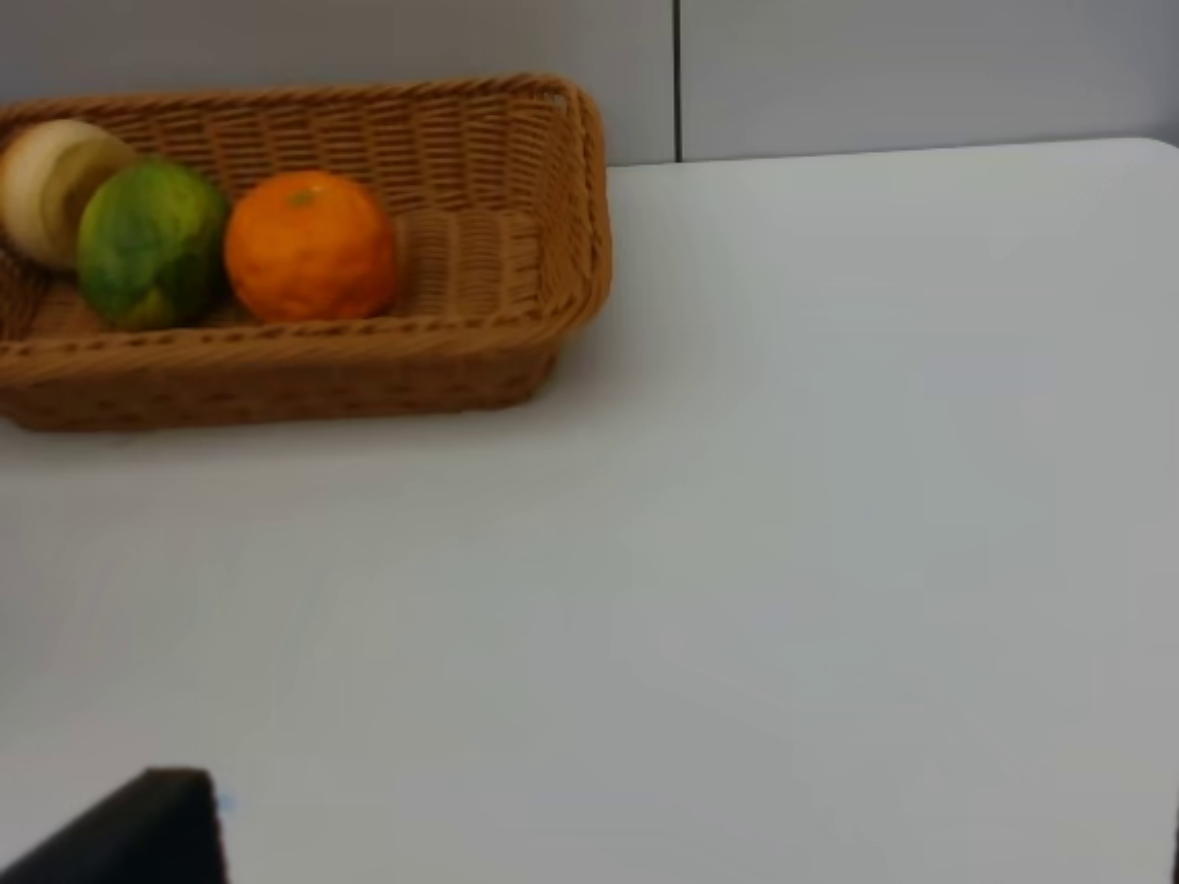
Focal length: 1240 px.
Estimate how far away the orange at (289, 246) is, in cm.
51.4
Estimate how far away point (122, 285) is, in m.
0.531
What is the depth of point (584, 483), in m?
0.515
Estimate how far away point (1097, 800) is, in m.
0.410
